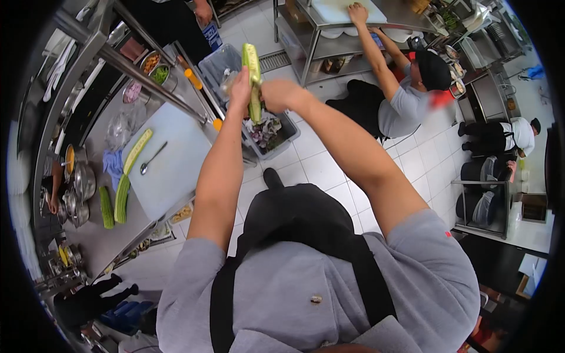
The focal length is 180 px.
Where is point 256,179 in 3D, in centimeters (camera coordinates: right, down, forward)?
(-21.9, 8.4, 137.8)

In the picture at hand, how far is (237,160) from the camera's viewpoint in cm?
37.1

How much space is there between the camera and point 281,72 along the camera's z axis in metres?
1.428

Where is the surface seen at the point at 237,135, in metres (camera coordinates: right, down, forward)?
(-0.107, -0.073, 0.394)

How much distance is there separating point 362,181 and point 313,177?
1142 millimetres

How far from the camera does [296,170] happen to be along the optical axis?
144.0 centimetres

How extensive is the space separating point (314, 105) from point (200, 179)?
0.257 meters

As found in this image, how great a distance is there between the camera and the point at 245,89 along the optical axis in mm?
408

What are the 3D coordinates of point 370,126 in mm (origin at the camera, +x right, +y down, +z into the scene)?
(836, -410, 1592)

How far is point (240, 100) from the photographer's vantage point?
404mm

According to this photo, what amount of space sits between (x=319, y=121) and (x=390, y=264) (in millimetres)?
252

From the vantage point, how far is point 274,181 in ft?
4.517

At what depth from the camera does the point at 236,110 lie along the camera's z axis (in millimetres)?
402

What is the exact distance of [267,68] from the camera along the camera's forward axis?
4.919 feet

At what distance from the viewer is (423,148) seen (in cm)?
150.0
